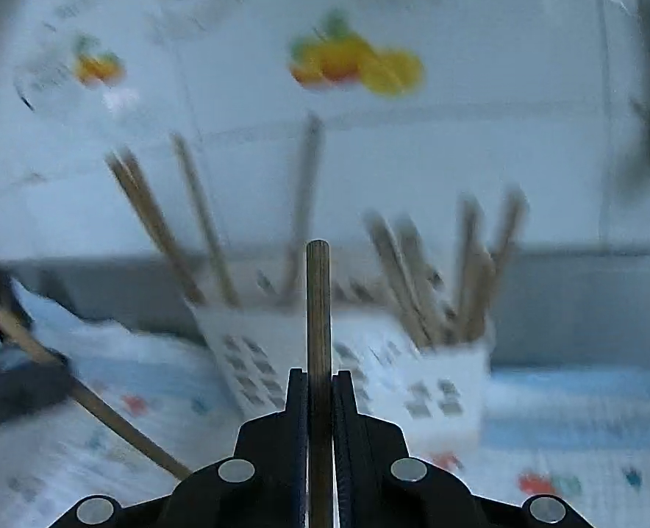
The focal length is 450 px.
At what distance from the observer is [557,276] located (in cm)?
31.2

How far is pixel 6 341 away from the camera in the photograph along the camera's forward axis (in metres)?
0.571

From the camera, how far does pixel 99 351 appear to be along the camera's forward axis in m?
0.481

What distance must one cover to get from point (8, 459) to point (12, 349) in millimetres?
251

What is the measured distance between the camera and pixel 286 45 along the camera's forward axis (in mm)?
311

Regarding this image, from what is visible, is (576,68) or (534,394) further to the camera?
(534,394)

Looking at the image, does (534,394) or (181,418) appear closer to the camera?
(534,394)

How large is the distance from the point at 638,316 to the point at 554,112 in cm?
17.5

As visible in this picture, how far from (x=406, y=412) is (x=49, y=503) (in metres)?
0.319

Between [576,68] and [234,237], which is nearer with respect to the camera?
[576,68]

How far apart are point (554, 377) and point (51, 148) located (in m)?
0.554

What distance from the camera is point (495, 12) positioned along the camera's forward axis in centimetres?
25.6

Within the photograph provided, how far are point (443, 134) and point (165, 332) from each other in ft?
1.156

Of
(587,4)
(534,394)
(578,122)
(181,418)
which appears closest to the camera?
(587,4)

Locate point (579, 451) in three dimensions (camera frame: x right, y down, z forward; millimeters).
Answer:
(191, 138, 278)

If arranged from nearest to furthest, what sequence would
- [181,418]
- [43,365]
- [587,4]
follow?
[43,365], [587,4], [181,418]

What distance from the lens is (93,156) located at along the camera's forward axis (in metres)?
0.418

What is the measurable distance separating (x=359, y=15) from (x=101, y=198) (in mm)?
325

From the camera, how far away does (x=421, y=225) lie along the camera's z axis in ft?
1.157

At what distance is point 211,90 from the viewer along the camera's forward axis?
1.135 feet

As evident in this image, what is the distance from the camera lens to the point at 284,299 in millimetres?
333

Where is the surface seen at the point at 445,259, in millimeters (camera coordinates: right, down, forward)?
(81, -3, 299)

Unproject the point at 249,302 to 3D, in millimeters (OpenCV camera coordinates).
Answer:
(-57, 29, 337)
